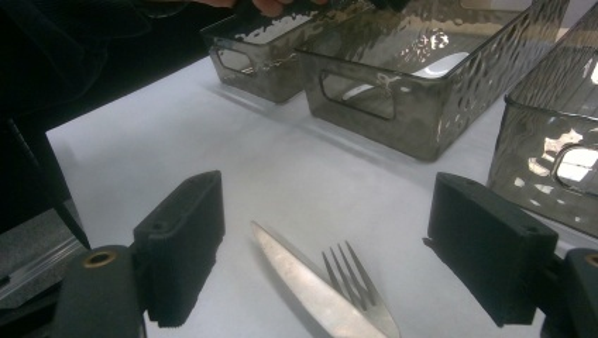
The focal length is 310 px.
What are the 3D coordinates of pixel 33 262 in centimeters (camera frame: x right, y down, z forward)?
(-104.4, 36.5, 119.8)

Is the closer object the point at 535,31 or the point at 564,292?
the point at 564,292

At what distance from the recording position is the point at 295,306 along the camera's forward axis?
189mm

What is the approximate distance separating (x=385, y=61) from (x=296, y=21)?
0.679 ft

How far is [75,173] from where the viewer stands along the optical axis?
0.358m

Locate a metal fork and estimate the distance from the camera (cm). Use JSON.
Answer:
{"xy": [353, 278], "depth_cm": 18.9}

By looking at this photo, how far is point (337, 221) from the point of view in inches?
9.03

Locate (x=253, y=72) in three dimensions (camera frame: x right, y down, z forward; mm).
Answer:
(-54, -118, 370)

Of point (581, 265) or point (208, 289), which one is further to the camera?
point (208, 289)

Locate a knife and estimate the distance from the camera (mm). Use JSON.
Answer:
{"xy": [296, 280], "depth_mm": 185}

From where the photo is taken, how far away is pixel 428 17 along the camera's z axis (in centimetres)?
42.1

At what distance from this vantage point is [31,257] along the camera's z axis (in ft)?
4.002

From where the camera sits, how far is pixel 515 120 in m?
0.170

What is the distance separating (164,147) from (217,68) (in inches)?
5.89

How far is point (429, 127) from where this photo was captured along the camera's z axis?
0.228 m

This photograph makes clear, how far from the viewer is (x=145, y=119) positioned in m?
0.423

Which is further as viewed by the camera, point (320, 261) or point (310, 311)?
point (320, 261)

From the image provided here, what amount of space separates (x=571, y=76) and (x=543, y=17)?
0.062m

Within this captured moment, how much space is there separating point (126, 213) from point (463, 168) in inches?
11.76
